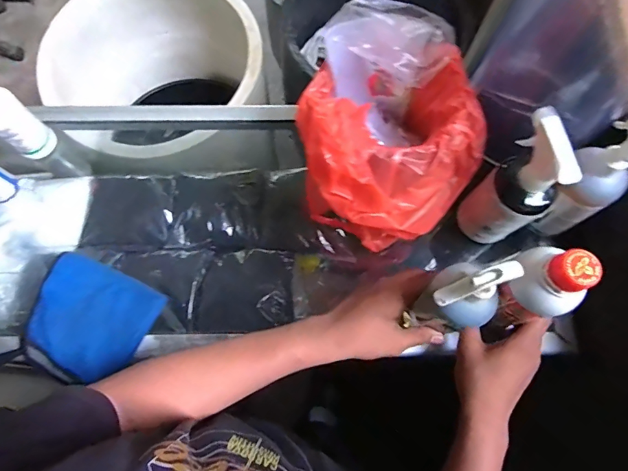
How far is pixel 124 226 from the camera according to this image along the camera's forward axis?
0.764 meters

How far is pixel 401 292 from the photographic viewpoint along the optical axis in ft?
1.492

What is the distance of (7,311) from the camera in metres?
0.715

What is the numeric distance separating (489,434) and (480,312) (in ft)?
0.440

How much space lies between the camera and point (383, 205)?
442 millimetres

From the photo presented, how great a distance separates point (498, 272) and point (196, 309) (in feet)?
1.741

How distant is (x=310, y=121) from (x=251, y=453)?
1.087ft

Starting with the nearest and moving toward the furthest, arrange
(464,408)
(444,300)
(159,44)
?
(444,300)
(464,408)
(159,44)

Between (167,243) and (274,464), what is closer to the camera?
(274,464)

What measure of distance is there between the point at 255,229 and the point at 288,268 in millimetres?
101

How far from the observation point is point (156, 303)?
1.726ft

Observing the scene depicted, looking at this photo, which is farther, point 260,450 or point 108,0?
point 108,0

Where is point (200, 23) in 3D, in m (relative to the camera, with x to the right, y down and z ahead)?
(-0.326, -0.611, 1.177)

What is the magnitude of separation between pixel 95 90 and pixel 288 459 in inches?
41.51

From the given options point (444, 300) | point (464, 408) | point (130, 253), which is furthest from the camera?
point (130, 253)

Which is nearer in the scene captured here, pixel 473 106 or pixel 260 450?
pixel 260 450

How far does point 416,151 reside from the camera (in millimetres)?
435

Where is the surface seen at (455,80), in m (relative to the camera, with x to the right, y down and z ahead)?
(0.160, -0.176, 0.464)

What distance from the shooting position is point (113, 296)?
52.7cm

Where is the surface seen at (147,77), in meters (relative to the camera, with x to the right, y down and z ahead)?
(-0.480, -0.456, 1.176)

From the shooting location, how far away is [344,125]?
428 millimetres

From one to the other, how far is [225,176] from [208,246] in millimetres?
141

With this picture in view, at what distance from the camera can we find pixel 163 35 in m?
1.125
